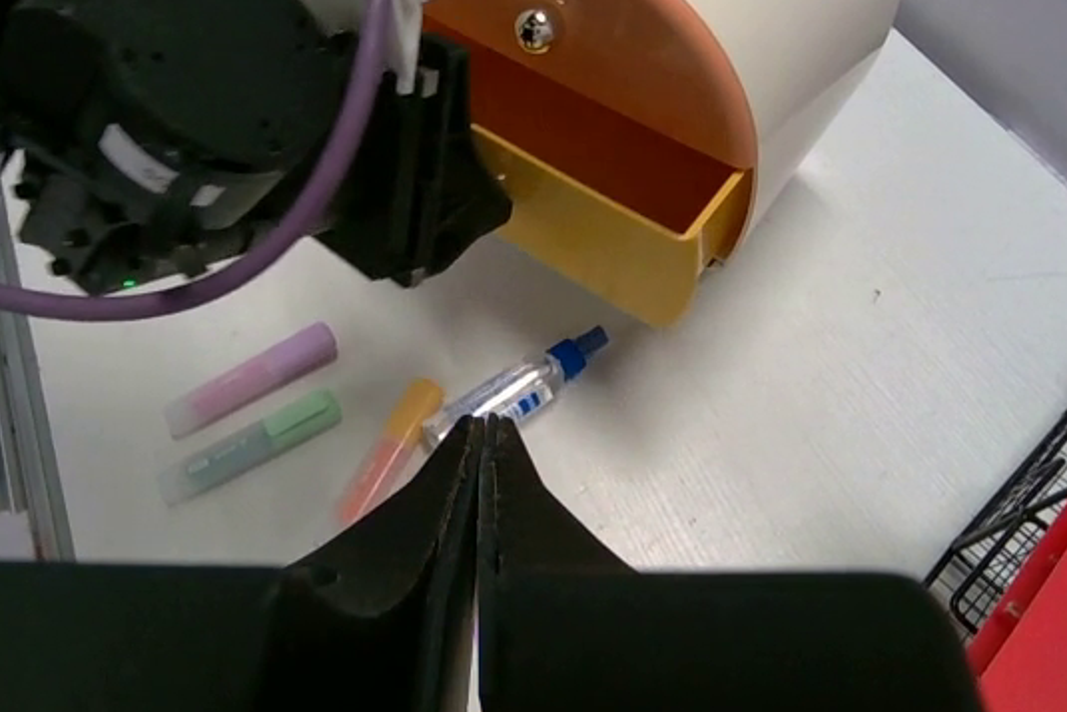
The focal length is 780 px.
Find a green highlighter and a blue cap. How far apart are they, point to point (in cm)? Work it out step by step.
Green highlighter: pixel (312, 413), depth: about 48.9 cm
Blue cap: pixel (573, 354), depth: about 48.8 cm
Gap in the image plane: about 16.8 cm
Depth gap = 48.9 - 48.8 = 0.1 cm
Total distance = sqrt(gap in the image plane^2 + depth gap^2) = sqrt(16.8^2 + 0.1^2) = 16.8 cm
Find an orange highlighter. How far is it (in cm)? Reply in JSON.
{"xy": [423, 399], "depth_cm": 48.6}
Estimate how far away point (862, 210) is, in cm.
54.6
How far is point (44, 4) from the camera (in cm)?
17.0
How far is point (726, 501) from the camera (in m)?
0.457
